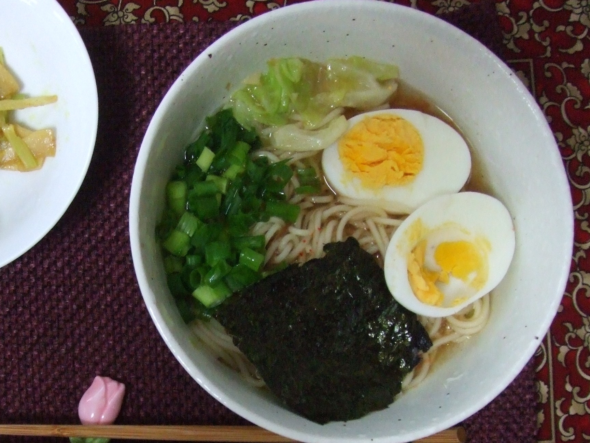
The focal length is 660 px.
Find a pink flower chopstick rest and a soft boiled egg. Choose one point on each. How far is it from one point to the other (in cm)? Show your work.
Pink flower chopstick rest: pixel (101, 401), depth ~ 24.6 cm
Soft boiled egg: pixel (397, 159), depth ~ 25.1 cm
Offset across the image ~ 14.4 cm
Depth offset = 25.1 - 24.6 = 0.5 cm
Total distance = sqrt(offset across the image**2 + depth offset**2) = sqrt(14.4**2 + 0.5**2) = 14.4 cm
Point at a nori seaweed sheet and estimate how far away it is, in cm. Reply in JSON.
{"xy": [328, 335], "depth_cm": 23.9}
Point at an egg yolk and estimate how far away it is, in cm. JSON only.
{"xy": [382, 150], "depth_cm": 25.0}
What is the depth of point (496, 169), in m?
0.254
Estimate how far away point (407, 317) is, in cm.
24.5
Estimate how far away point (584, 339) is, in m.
0.269
